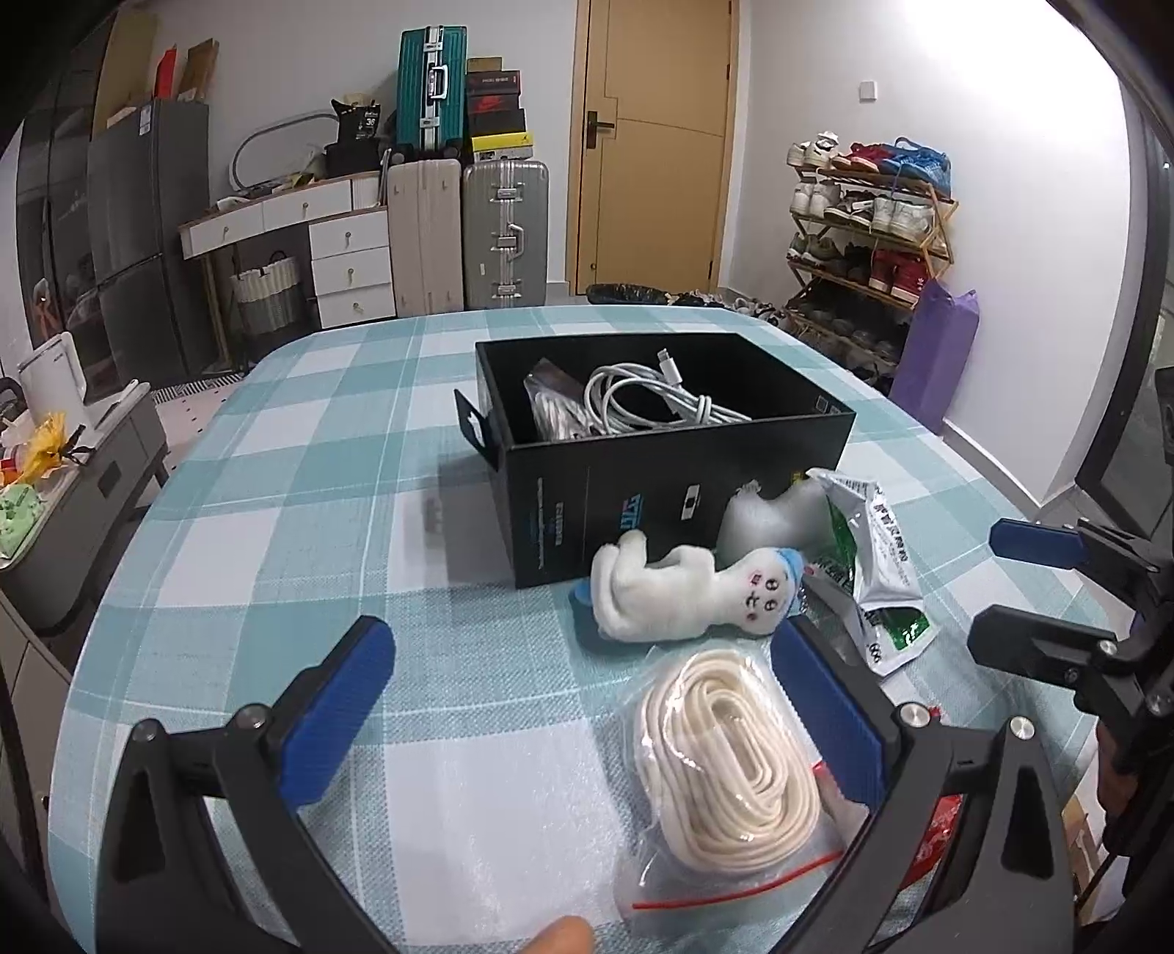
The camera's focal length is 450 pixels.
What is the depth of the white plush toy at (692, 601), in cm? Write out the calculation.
Actual span ≈ 3.7 cm
Endpoints: (688, 638), (700, 547)
Apparent span = √((700 − 688)² + (638 − 547)²) = 92 px
Depth = focal length × actual span / apparent span = 450 × 3.7 / 92 = 18.1 cm
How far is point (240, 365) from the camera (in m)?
1.562
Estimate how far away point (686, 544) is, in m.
0.213
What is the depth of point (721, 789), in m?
0.110
